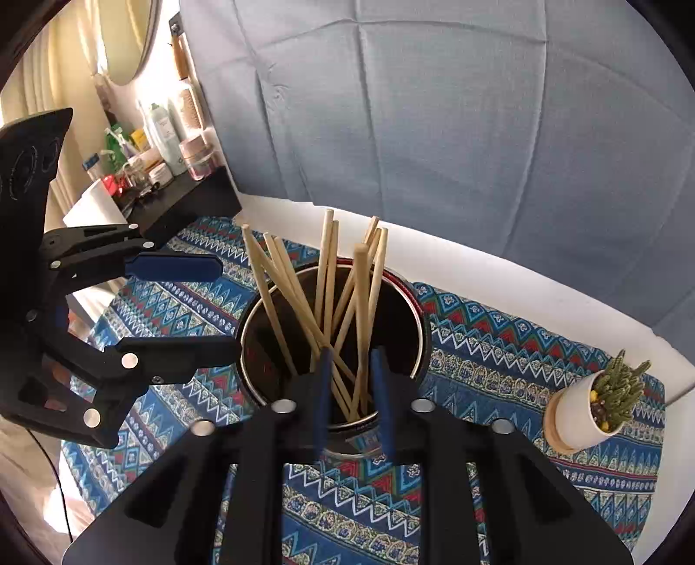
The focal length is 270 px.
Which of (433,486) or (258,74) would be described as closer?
(433,486)

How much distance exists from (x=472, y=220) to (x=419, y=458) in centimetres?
33.9

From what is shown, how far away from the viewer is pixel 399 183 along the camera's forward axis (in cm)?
35.5

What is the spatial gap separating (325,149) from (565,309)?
46.2 centimetres

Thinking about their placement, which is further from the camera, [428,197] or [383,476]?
[428,197]

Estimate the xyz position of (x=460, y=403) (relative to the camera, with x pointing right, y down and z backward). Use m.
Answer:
(0.121, 0.121, -0.247)

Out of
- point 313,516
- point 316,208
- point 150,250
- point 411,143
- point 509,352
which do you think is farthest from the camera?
point 316,208

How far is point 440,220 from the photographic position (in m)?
0.365

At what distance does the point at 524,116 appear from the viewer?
0.624ft

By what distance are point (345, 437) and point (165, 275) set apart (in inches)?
5.10

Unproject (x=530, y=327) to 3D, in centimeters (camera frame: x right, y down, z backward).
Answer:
(24.1, 5.0, -28.7)

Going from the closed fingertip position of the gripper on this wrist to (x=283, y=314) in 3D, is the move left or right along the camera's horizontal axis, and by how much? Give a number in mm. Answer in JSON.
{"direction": "left", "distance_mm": 41}

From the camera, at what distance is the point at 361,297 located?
0.433 ft

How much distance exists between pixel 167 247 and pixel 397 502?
0.594 metres

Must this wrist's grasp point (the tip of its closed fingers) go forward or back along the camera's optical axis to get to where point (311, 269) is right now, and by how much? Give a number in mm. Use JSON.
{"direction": "forward", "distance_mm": 36}

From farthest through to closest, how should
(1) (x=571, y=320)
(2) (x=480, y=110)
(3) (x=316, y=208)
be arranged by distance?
(3) (x=316, y=208) > (1) (x=571, y=320) > (2) (x=480, y=110)

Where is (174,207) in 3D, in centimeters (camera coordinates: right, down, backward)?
(-37.2, -17.8, -47.4)

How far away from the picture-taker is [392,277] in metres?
0.155

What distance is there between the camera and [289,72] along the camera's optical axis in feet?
0.941

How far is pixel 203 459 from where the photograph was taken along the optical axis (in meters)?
0.053

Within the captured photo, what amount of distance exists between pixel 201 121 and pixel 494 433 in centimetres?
64.2

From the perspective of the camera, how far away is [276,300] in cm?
16.2

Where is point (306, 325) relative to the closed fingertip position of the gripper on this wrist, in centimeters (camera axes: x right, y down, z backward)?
(-2.5, -1.4, -3.2)

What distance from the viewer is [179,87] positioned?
370 millimetres

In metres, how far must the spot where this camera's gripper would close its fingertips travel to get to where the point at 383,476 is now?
0.170

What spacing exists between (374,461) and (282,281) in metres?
0.199

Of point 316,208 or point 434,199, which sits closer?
point 434,199
